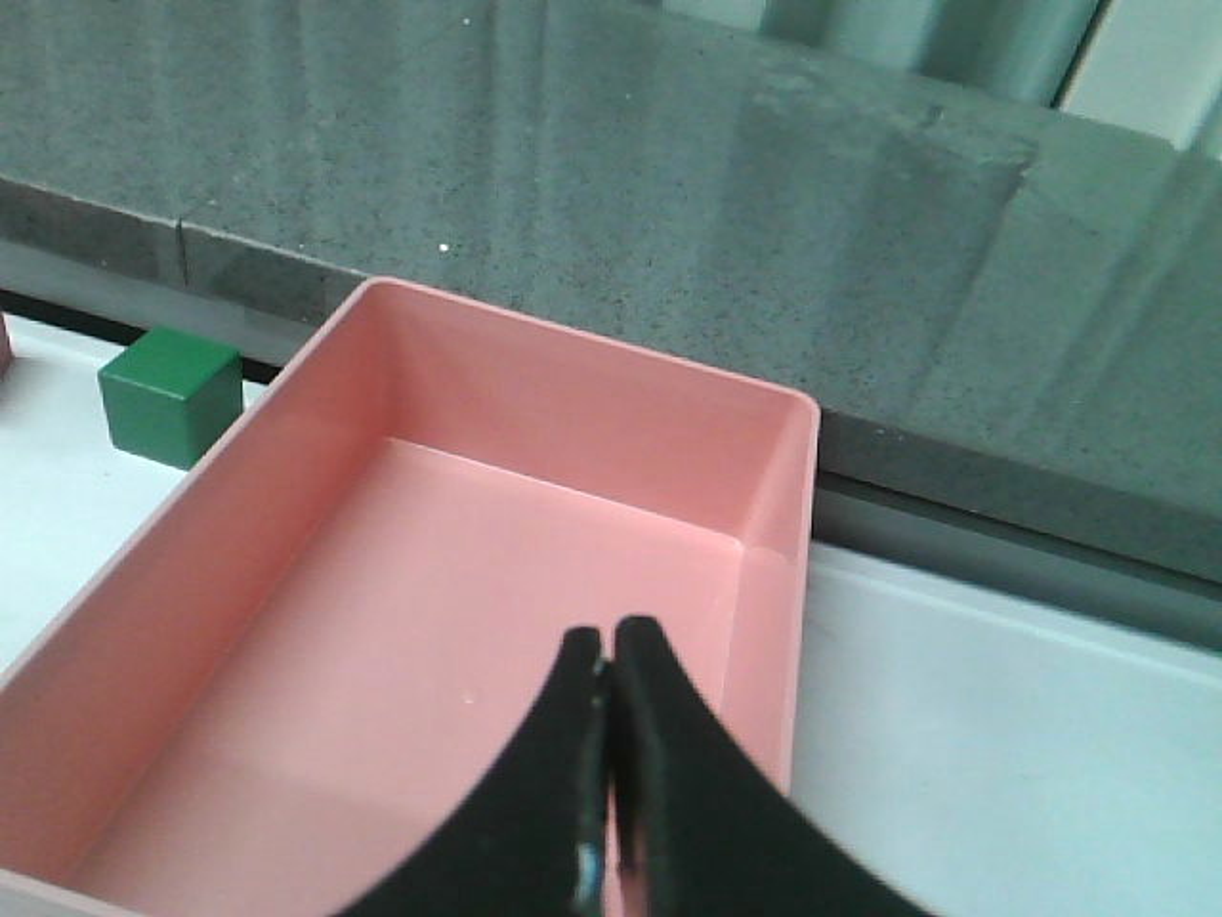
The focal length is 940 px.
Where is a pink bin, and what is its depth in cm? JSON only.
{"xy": [312, 650], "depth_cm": 41.9}
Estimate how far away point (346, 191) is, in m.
0.57
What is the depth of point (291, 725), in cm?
39.0
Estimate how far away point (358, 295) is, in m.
0.47
